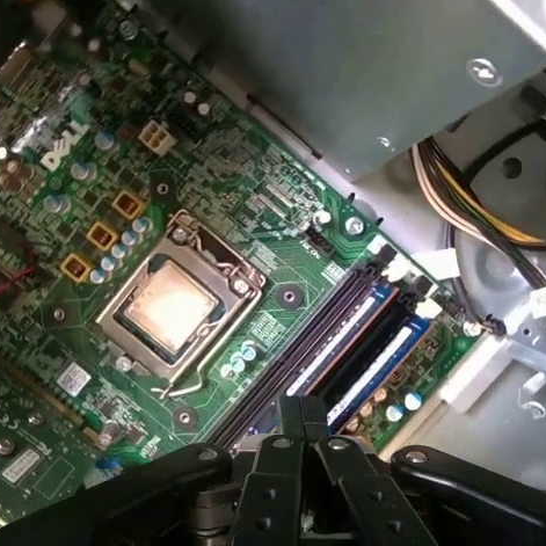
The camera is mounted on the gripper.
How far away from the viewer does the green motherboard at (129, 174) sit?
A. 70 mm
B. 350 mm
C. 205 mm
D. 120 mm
C.
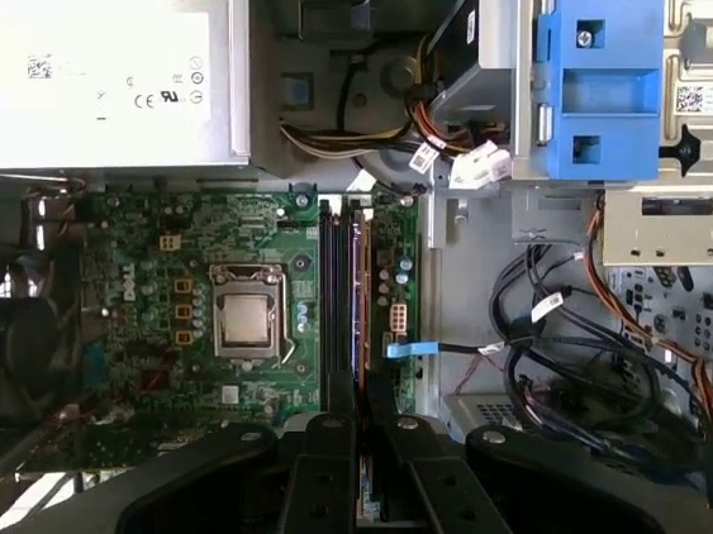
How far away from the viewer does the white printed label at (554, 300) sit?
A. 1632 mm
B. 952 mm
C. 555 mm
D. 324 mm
D.
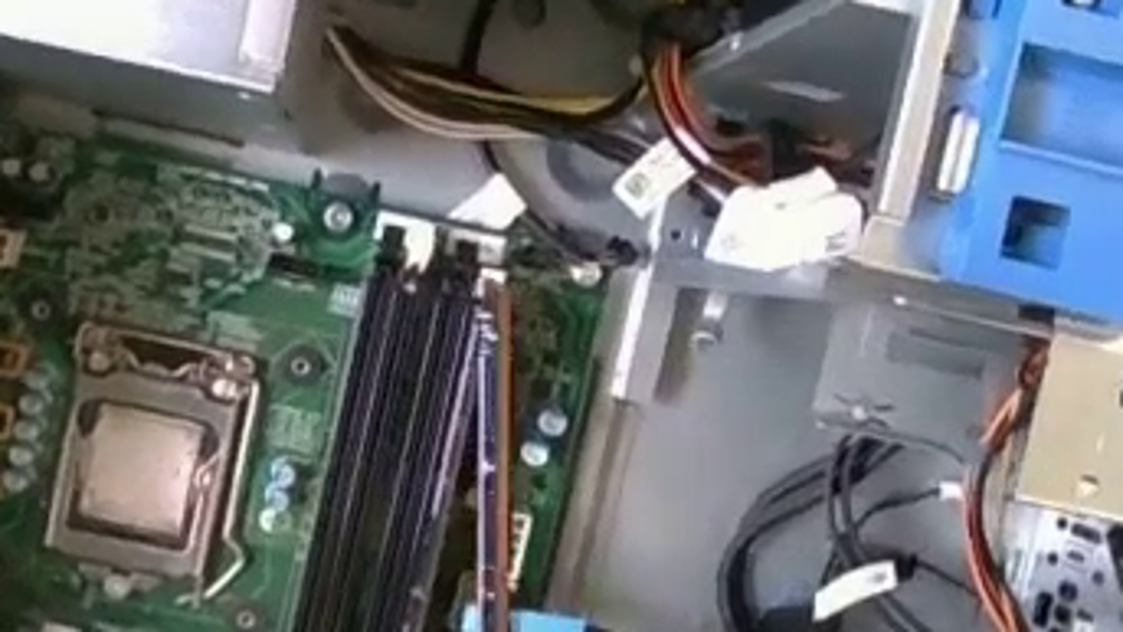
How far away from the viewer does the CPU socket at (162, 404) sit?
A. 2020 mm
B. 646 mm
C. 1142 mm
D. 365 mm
D.
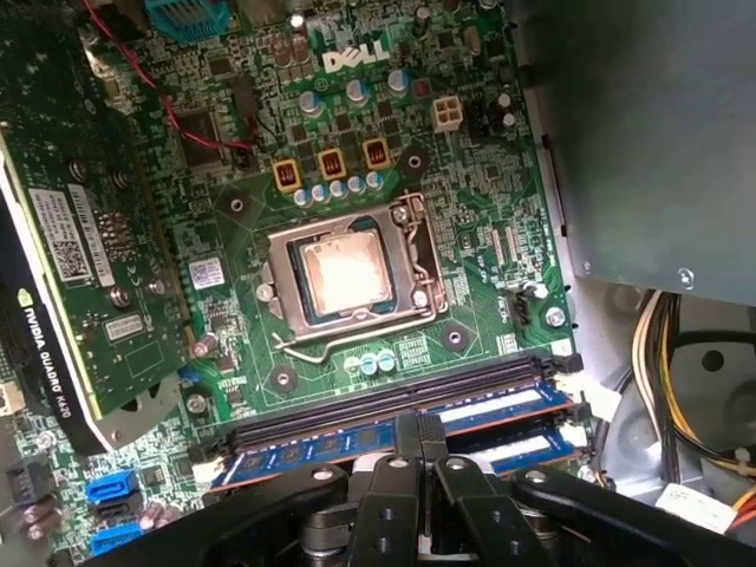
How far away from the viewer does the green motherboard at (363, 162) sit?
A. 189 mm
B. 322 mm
A.
